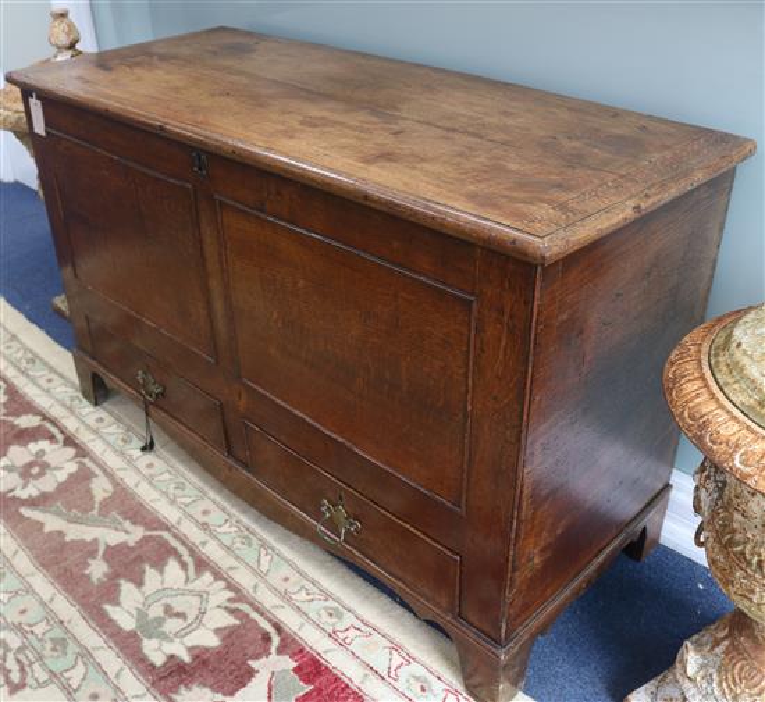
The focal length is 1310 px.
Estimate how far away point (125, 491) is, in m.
2.70
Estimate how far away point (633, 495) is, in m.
2.30
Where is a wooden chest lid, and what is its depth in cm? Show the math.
Position in the image: (402, 134)
Edge pixels: (13, 72), (730, 167)
Apparent size = √((730 − 13)² + (167 − 72)²) = 723 px
True size ≈ 116.1 cm
Depth = focal length × true size / apparent size = 1310 × 116.1 / 723 = 210.4 cm
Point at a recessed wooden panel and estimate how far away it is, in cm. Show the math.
Position in the image: (353, 346)
Edge pixels: (223, 224), (465, 452)
Apparent size = √((465 − 223)² + (452 − 224)²) = 332 px
True size ≈ 52.9 cm
Depth = focal length × true size / apparent size = 1310 × 52.9 / 332 = 208.7 cm
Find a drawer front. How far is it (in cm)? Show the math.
Position in the image: (370, 520)
Edge pixels: (245, 428), (456, 592)
Apparent size = √((456 − 245)² + (592 − 428)²) = 267 px
True size ≈ 46.0 cm
Depth = focal length × true size / apparent size = 1310 × 46.0 / 267 = 225.7 cm
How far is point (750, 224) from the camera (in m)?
2.18
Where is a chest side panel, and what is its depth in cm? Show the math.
Position in the image: (609, 385)
Edge pixels: (518, 623), (730, 173)
Apparent size = √((730 − 518)² + (623 − 173)²) = 497 px
True size ≈ 78.3 cm
Depth = focal length × true size / apparent size = 1310 × 78.3 / 497 = 206.4 cm
